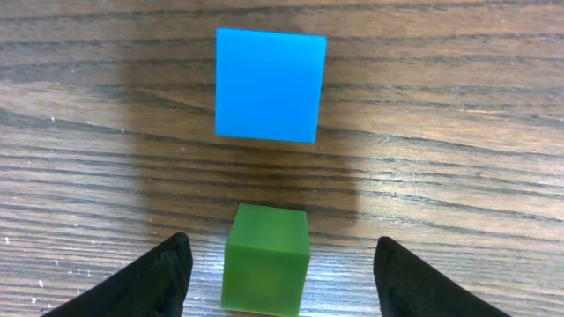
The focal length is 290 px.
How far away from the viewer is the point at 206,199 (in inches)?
4.32

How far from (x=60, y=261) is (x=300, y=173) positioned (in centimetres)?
10.7

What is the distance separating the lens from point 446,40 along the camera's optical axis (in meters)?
0.09

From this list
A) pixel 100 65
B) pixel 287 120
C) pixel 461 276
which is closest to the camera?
pixel 287 120

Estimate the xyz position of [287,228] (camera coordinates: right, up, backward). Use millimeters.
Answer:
(2, -23, -98)

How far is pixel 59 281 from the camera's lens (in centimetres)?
12.3

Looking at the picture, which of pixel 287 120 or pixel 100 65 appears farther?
pixel 100 65

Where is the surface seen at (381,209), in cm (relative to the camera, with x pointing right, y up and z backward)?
(3.8, -1.8, -11.0)

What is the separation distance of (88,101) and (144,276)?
0.07 meters

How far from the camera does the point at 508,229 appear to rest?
11.2cm

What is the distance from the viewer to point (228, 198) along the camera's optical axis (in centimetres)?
10.9

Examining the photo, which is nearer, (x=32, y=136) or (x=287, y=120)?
(x=287, y=120)

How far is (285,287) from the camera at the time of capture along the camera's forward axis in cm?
9.1

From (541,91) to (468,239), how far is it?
59mm

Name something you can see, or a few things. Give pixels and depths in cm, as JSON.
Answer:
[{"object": "blue cube", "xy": [268, 85], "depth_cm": 7.3}, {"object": "green cube", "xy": [267, 262], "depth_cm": 8.8}]

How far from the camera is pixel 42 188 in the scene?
109 mm

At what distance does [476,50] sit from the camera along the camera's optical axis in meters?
0.09

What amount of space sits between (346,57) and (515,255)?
10.5 cm
